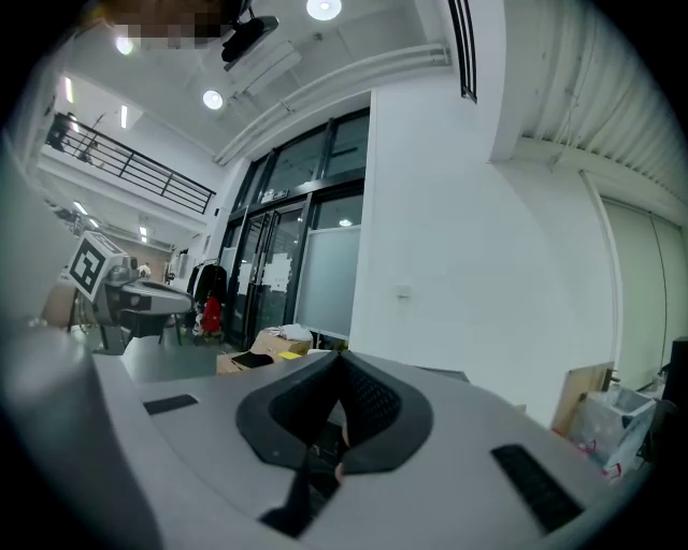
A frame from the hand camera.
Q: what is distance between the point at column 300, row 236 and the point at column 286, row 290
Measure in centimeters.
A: 74.9 centimeters
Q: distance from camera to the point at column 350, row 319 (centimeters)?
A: 166.2 centimeters
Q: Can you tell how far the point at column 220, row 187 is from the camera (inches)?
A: 148.8 inches
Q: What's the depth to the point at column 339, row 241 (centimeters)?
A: 192.6 centimeters
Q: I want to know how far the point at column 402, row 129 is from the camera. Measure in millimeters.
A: 1435 millimeters
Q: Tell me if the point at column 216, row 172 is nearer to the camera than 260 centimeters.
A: no
